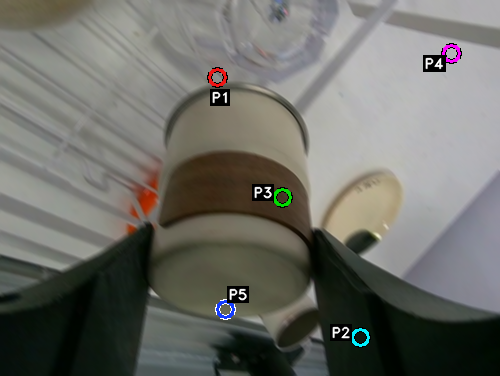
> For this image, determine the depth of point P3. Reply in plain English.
5.0 inches or so.
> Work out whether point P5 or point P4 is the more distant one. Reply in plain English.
That's point P4.
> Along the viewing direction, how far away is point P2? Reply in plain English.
I'd estimate 3.2 inches.
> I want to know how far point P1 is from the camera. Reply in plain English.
About 12.2 inches from the camera.
